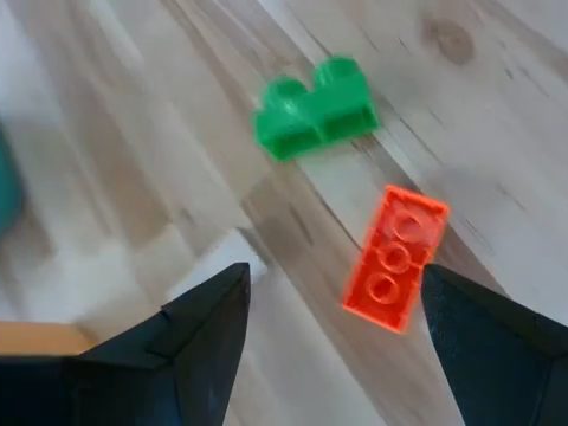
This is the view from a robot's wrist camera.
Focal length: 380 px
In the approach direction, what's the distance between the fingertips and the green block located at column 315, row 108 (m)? The approach depth from the fingertips to the green block located at column 315, row 108 is about 0.107m.
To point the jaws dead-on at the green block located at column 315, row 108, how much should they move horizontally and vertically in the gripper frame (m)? The sideways and vertical offset from the gripper's axis to the green block located at column 315, row 108 is 0.007m left and 0.040m up.
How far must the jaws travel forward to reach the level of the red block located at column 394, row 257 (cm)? Measured along the approach axis, the fingertips are short of the red block located at column 394, row 257 by 7.1cm.
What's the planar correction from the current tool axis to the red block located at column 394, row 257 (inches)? To line the gripper up with the red block located at column 394, row 257 in its own frame, it should move 1.2in right and 1.0in down.
